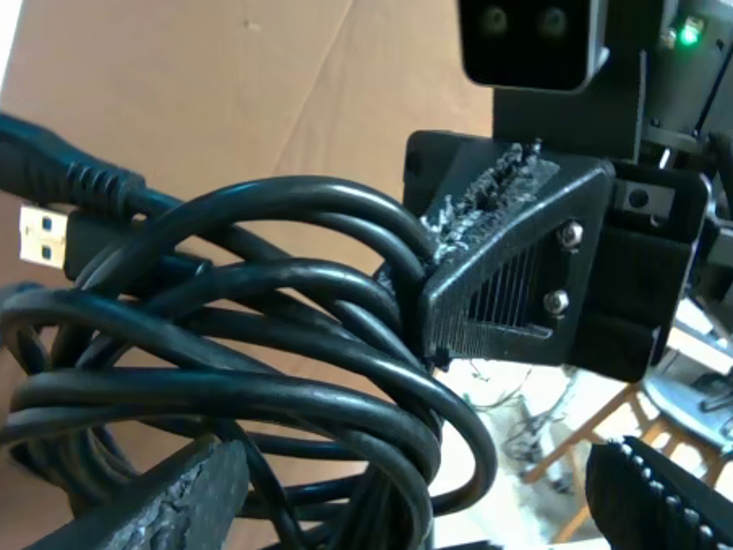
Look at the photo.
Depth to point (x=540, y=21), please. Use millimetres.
From the lens, point (x=540, y=21) is about 146 millimetres away.

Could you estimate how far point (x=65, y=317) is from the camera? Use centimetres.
The estimated depth of point (x=65, y=317) from the camera is 10.3 centimetres.

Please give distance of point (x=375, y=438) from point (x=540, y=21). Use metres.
The Euclidean distance from point (x=375, y=438) to point (x=540, y=21) measures 0.123 metres.

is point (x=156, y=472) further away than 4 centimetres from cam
Yep.

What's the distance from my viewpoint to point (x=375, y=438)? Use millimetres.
Along the camera's viewing axis, point (x=375, y=438) is 106 millimetres out.

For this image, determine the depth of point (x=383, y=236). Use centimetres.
Point (x=383, y=236) lies at roughly 11.1 centimetres from the camera.

